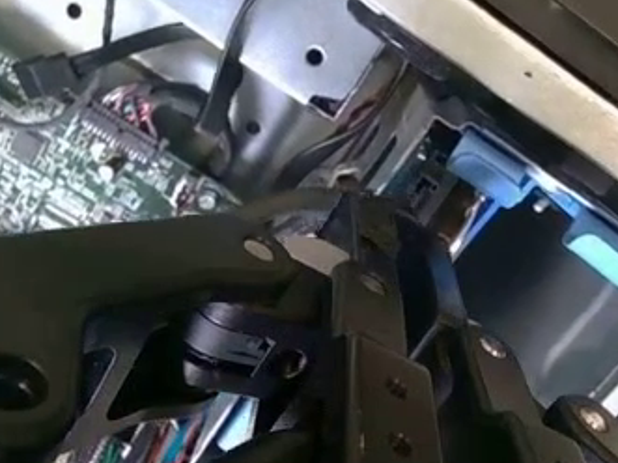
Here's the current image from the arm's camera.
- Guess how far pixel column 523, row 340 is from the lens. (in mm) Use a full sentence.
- The range from the camera to pixel column 523, row 340 is 216 millimetres.
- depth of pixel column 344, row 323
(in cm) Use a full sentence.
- Pixel column 344, row 323 has a depth from the camera of 10.3 centimetres.
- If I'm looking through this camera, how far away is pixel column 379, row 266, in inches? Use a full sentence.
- Seen from the camera, pixel column 379, row 266 lies at a depth of 5.2 inches.
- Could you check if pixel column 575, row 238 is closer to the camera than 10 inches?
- yes
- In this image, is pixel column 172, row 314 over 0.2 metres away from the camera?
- no
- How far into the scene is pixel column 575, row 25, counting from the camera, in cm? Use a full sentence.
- In camera coordinates, pixel column 575, row 25 has a depth of 13.2 centimetres.
